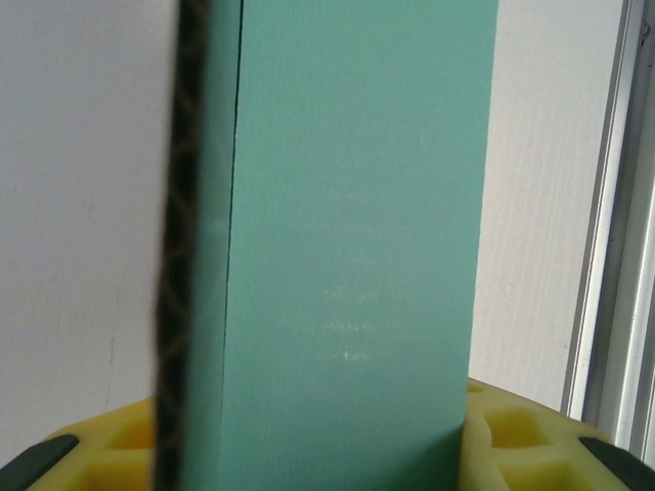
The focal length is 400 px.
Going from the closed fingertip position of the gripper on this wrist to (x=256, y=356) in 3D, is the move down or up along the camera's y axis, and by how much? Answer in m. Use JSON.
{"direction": "up", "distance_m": 0.017}

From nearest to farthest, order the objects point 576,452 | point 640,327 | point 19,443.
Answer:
1. point 576,452
2. point 19,443
3. point 640,327

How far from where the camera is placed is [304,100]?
0.061m

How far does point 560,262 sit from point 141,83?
0.638 feet

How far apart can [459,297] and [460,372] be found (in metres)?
0.013

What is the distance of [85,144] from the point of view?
0.145m

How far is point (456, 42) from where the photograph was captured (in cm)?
6.5

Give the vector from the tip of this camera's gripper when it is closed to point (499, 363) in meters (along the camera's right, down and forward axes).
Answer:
(0.078, 0.019, 0.088)

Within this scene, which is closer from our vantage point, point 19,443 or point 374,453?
point 374,453

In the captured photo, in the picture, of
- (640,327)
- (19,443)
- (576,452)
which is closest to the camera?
(576,452)

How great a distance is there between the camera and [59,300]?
14.5 centimetres

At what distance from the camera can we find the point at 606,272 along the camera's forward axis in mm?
191

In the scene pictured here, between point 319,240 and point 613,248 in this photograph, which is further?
point 613,248

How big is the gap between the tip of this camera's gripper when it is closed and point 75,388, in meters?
0.110

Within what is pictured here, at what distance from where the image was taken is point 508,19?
0.178 metres

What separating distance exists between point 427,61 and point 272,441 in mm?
65

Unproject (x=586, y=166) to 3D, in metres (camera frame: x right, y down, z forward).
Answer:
(0.124, -0.037, 0.187)

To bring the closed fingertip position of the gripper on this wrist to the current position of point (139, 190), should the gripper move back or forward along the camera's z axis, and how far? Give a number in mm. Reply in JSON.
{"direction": "forward", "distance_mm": 56}

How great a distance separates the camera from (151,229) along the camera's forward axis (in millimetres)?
151

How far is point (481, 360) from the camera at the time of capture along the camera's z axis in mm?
179

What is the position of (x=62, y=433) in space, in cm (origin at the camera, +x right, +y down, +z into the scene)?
(-4.5, 3.2, 6.8)

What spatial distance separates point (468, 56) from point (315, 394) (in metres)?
0.060

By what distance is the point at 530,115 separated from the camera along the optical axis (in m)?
0.181

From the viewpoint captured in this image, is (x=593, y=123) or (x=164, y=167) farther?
(x=593, y=123)

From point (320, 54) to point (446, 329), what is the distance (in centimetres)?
4.9

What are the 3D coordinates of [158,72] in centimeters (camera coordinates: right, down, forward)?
(-6.2, -6.5, 14.9)

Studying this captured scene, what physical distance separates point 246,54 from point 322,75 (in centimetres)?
1.2
